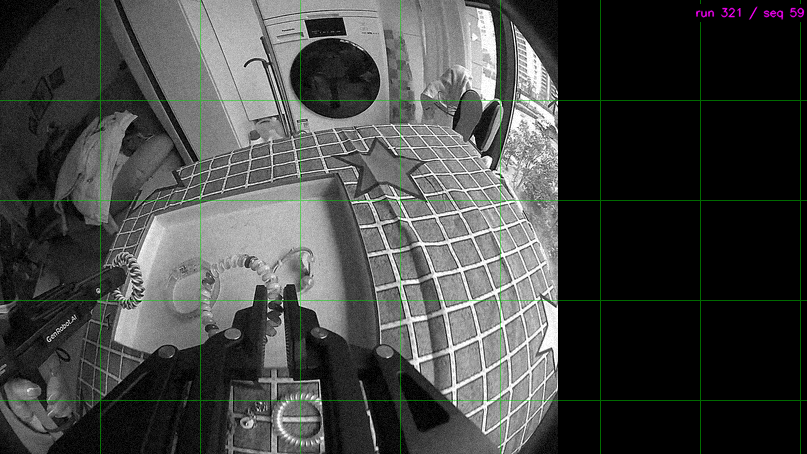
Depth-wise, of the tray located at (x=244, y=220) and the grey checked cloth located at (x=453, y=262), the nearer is the grey checked cloth.
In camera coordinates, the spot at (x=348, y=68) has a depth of 80.3 centimetres.
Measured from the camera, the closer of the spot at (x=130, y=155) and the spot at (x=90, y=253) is the spot at (x=130, y=155).
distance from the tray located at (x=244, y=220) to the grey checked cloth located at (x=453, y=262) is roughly 26.9 centimetres
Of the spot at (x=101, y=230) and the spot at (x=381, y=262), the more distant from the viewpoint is the spot at (x=101, y=230).
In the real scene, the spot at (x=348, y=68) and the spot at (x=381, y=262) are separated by 112.8 centimetres, point to point.
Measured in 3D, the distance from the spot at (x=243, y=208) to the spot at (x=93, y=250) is 138.4 centimetres.
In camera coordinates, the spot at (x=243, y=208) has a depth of 29.9 centimetres.
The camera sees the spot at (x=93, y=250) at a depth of 105.6 centimetres.
